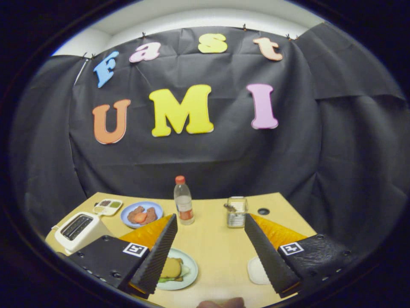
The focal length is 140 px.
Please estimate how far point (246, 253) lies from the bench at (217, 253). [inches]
3.4
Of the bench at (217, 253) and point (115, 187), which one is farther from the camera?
point (115, 187)
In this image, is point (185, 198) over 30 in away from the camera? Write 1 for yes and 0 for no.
0
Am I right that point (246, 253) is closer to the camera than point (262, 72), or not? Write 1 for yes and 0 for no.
1
